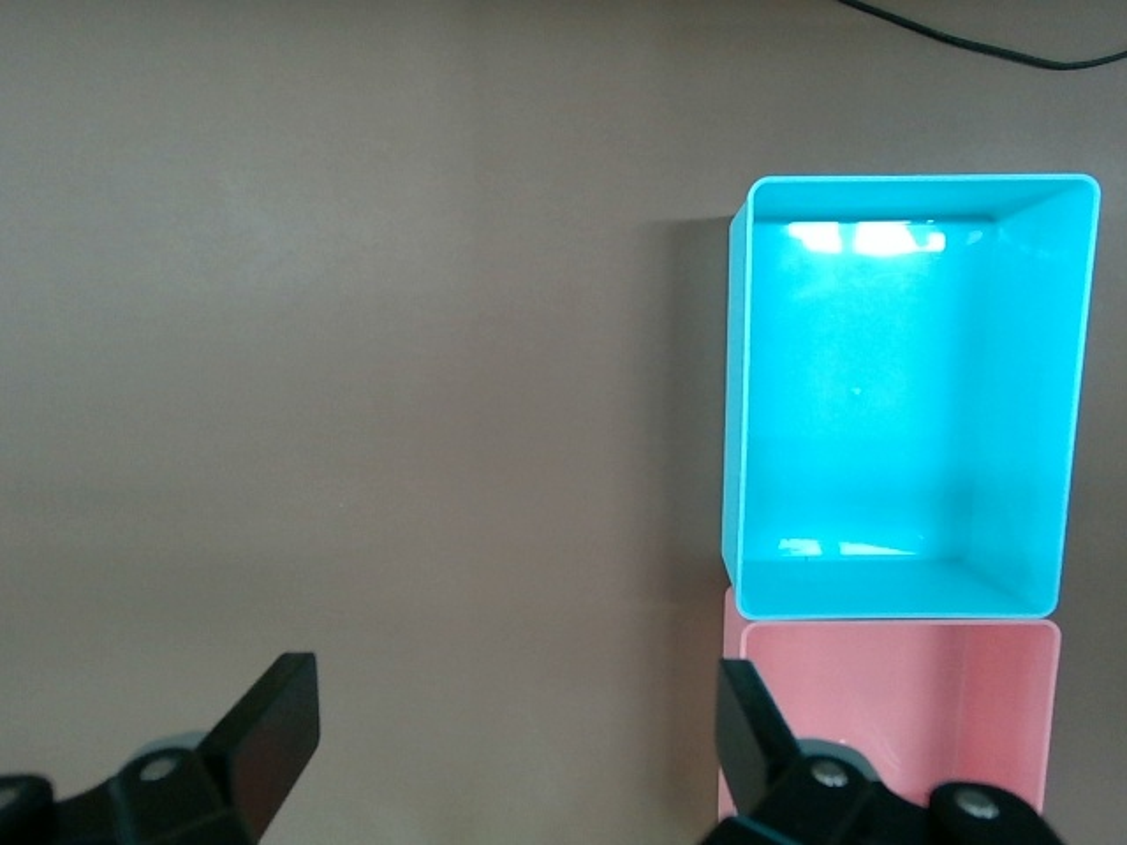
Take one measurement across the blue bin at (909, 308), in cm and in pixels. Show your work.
Actual size ≈ 32.4 cm
Edge pixels: (903, 617), (915, 177)
Size in pixels = √((915 − 903)² + (617 − 177)²) = 440 px
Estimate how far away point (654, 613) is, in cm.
61.3
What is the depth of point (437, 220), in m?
0.568
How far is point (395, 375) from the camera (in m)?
0.587
